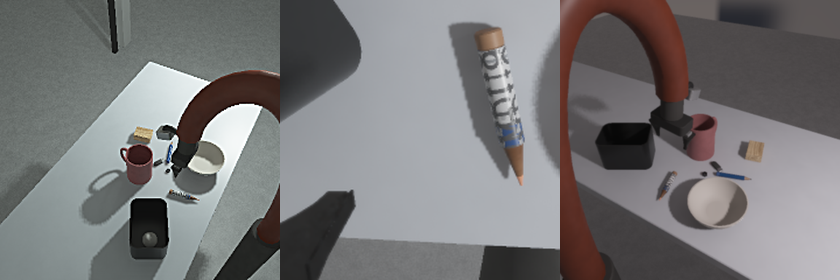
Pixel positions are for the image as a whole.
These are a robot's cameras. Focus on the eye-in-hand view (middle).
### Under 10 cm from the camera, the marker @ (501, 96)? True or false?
False

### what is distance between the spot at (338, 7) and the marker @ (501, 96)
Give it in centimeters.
10.1 cm

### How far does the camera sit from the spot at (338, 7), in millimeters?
229 mm

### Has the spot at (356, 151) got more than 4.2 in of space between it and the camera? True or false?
True

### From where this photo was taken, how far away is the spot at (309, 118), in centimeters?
26.5 cm

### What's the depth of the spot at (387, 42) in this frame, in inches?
9.1 in

